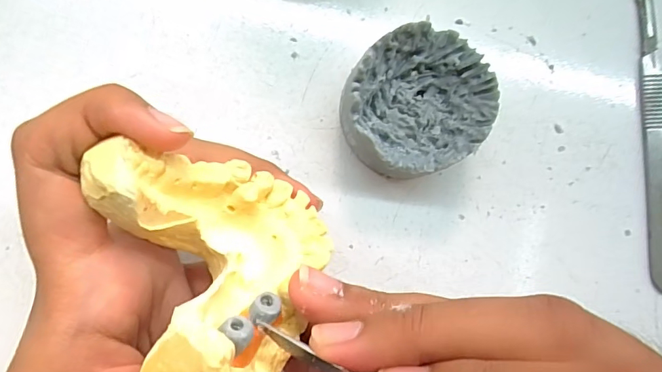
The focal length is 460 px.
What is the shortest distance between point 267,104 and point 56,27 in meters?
0.08

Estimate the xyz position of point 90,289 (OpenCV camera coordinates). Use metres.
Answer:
(-0.058, 0.025, 0.111)

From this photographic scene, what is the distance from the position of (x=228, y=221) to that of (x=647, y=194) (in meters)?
0.18

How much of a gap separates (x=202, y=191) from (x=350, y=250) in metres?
0.07

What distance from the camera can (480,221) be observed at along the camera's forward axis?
0.19 m

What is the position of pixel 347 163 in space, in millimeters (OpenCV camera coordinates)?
(7, -9, 180)

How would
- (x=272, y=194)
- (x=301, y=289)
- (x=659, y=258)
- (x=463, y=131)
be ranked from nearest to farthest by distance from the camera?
(x=301, y=289)
(x=272, y=194)
(x=463, y=131)
(x=659, y=258)

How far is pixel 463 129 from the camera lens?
16.7cm

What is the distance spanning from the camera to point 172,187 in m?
0.12

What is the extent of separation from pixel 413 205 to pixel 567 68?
8.7cm

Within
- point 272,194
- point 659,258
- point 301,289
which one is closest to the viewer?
point 301,289

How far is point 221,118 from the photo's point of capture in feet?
0.57

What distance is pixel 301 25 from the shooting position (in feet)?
0.58

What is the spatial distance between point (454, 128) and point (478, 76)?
0.064 ft

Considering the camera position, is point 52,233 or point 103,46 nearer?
point 52,233

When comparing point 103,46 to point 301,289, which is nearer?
point 301,289

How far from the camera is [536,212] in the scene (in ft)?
0.62

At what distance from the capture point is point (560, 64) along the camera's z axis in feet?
0.63

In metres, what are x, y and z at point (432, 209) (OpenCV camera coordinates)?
(0.041, 0.010, 0.184)

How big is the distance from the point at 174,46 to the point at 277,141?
5.2 cm

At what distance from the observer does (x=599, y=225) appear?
7.62 inches

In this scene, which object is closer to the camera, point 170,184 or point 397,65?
point 170,184

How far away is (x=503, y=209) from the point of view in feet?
0.62
